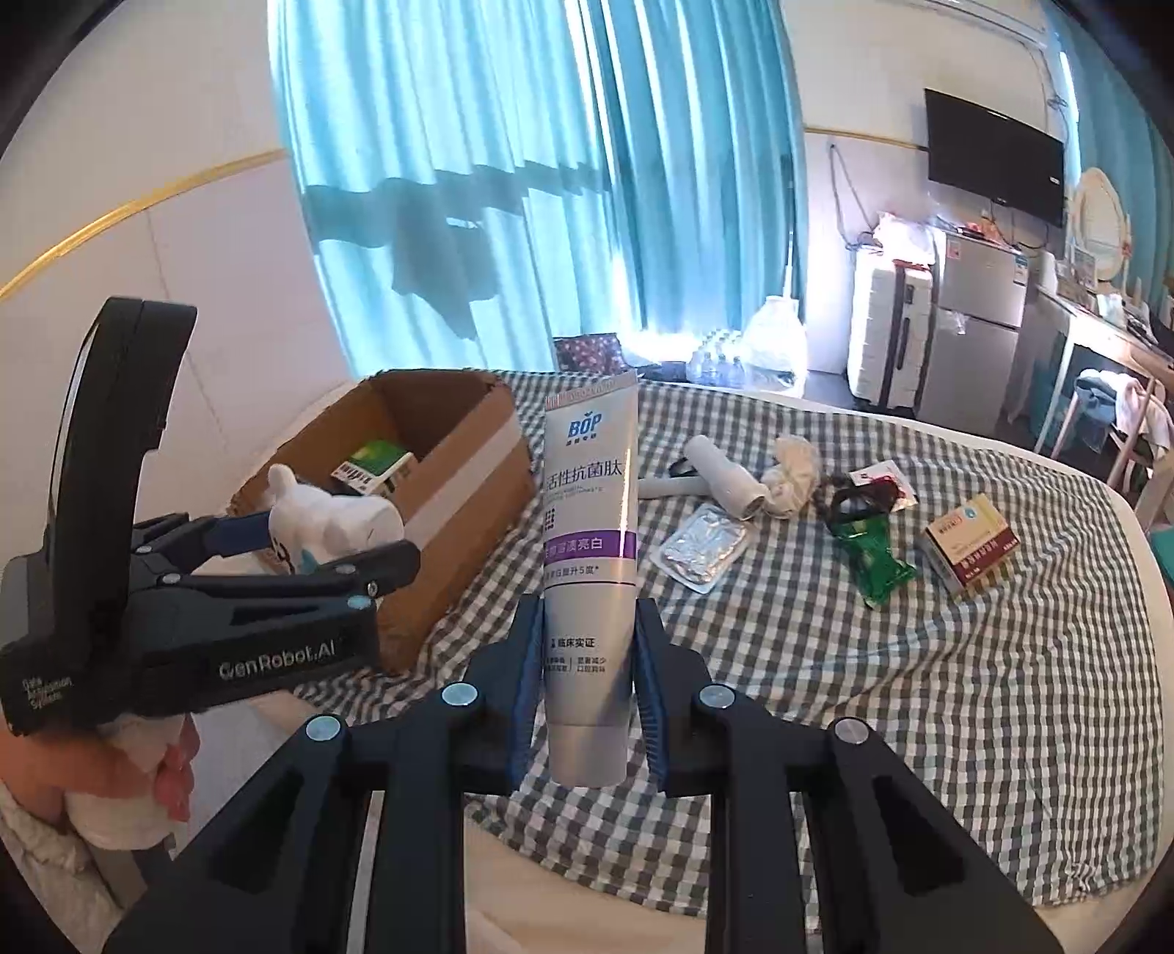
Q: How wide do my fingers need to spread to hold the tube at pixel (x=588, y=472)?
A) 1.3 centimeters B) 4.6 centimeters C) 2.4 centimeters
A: C)
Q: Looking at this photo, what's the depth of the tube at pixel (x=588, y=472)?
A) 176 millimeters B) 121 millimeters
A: B)
